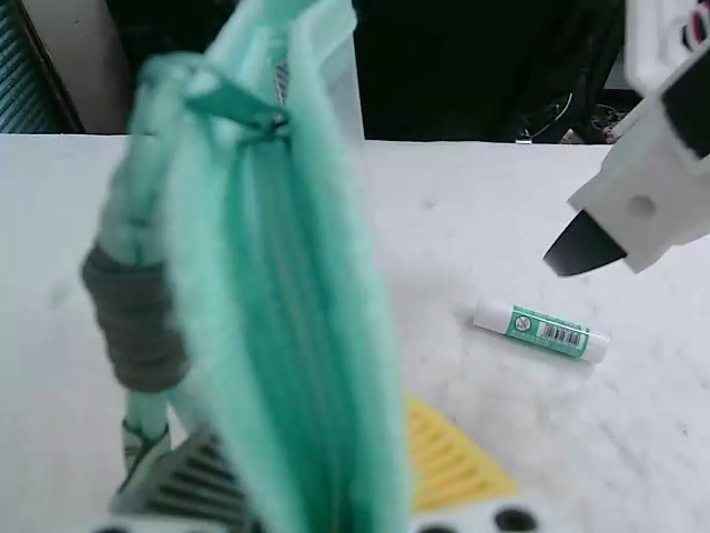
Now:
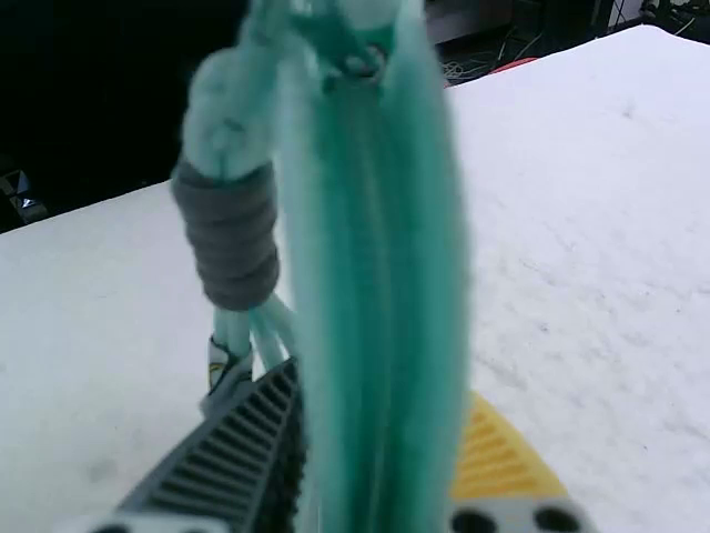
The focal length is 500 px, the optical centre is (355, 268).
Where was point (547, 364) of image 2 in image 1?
[679, 465]
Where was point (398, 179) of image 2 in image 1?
moved
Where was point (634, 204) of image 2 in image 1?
out of view
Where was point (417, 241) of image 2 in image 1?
moved
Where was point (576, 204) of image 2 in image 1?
out of view
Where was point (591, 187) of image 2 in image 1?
out of view
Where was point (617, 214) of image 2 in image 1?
out of view
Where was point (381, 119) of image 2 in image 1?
moved
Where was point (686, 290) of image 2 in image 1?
out of view
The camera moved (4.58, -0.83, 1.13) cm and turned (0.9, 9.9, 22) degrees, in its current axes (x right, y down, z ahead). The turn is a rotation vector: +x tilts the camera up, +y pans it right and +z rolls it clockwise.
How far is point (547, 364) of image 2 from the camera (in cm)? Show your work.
Same point in image 1: (679, 465)
Lens distortion: small
Corrected for the turn = (679, 465) rotated by (-0.9, -9.9, -22) degrees = (615, 346)
Parallax in x = 615 - 547 = 68 px
Pixels from centre = 615 - 355 = 260 px
Depth = (focal length × move right - pixels from centre × move ahead) / parallax = (500 × 4.58 - 260 × 1.13) / 68 = (2290 - 293.8) / 68 = 1996.2 / 68 = 29.4 cm
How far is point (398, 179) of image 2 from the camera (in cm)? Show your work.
Same point in image 1: it moved, so can't triangulate
Depth by eye ≈ 10.1 cm
